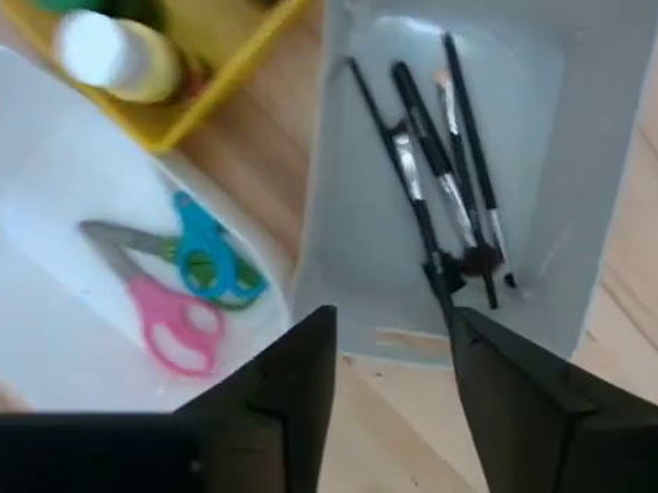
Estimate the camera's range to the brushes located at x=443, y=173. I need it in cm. 25.8
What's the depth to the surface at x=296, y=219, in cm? 28.7
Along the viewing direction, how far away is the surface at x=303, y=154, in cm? 27.9
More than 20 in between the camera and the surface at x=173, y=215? nope
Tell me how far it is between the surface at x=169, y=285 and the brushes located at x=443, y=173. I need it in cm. 18.9
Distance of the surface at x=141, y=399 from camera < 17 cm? nope
